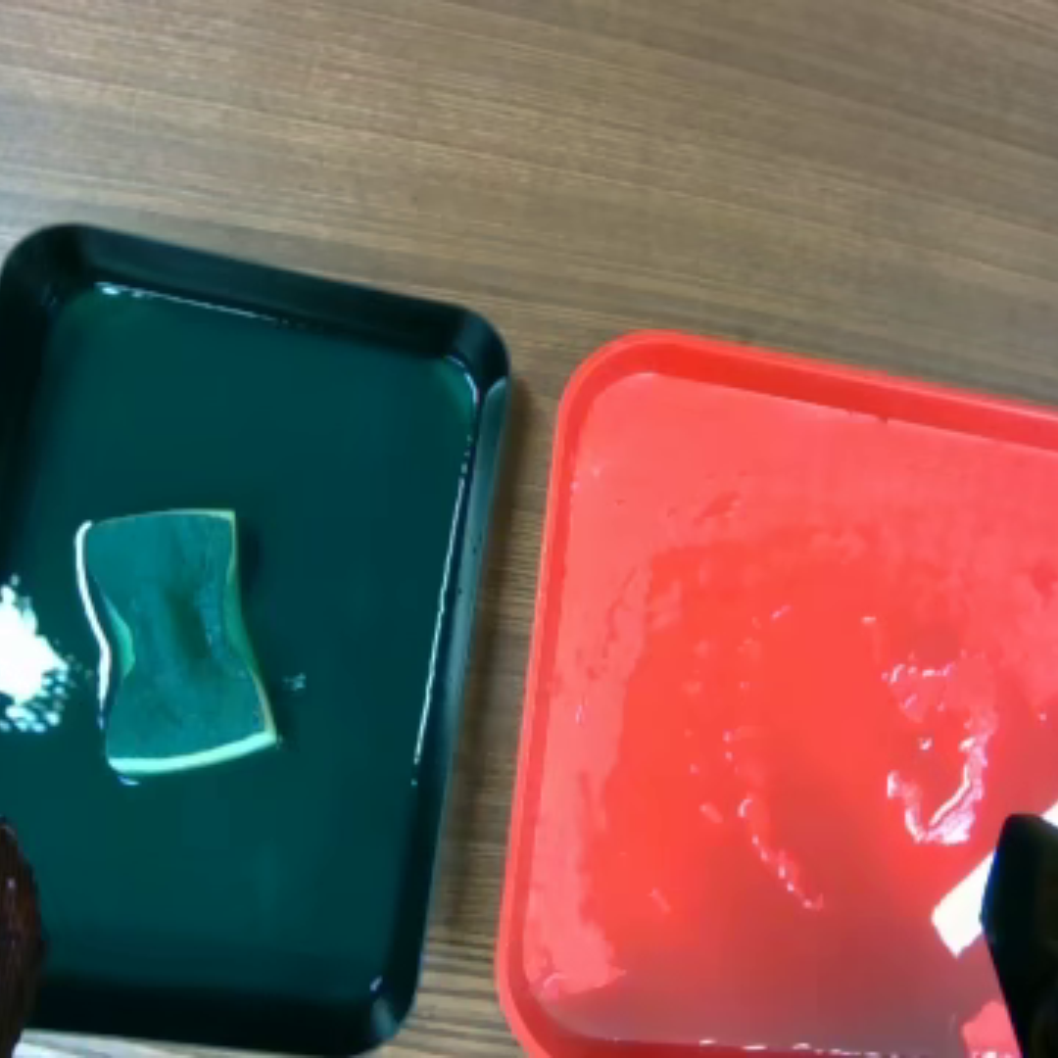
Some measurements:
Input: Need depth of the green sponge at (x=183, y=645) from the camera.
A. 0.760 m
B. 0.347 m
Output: B
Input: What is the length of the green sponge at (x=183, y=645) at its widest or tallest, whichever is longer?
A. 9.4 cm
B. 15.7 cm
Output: A
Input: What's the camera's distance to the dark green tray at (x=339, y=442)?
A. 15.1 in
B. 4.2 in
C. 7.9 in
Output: A
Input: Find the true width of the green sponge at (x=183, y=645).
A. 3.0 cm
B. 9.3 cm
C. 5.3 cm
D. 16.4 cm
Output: C
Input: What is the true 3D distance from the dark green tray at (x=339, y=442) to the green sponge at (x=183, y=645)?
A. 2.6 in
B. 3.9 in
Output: B
